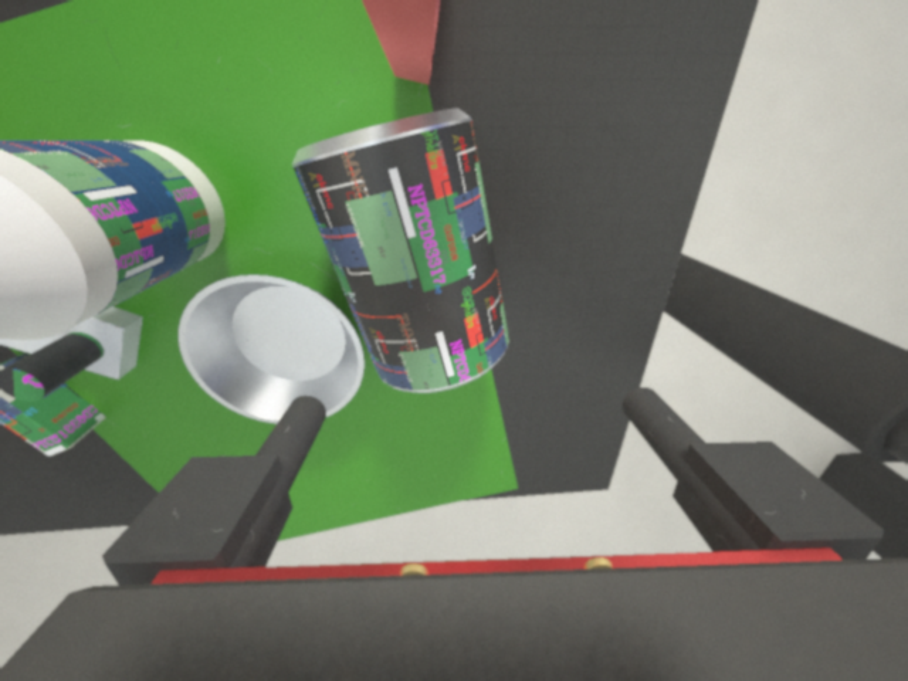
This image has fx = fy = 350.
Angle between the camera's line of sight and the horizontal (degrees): 60
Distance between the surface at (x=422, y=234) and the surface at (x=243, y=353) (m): 0.160
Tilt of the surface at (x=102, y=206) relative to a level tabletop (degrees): 90
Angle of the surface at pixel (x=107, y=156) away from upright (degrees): 0
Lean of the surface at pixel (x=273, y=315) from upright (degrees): 90
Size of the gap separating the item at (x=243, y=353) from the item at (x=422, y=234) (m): 0.007
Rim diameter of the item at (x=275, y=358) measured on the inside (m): 0.091
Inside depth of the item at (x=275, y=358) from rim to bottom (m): 0.025
